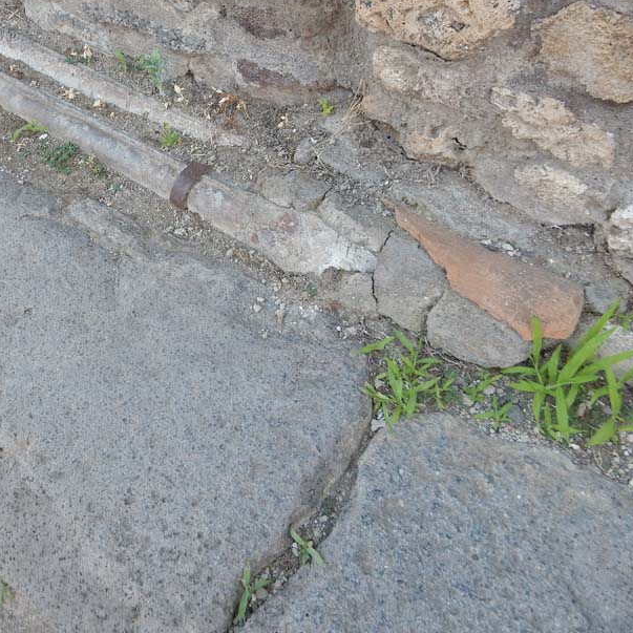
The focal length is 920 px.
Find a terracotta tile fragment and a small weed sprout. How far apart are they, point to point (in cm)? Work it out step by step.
Terracotta tile fragment: pixel (499, 280), depth ≈ 139.2 cm
Small weed sprout: pixel (574, 382), depth ≈ 133.7 cm
Gap across the image ≈ 17.1 cm
Depth gap = 139.2 - 133.7 = 5.5 cm
Distance = √(gap across the image² + depth gap²) = √(17.1² + 5.5²) = 18.0 cm
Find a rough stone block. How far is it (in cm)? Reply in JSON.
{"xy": [406, 282], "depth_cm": 145.3}
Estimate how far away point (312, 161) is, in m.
1.61
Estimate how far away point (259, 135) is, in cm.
168.2
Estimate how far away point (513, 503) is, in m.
1.27
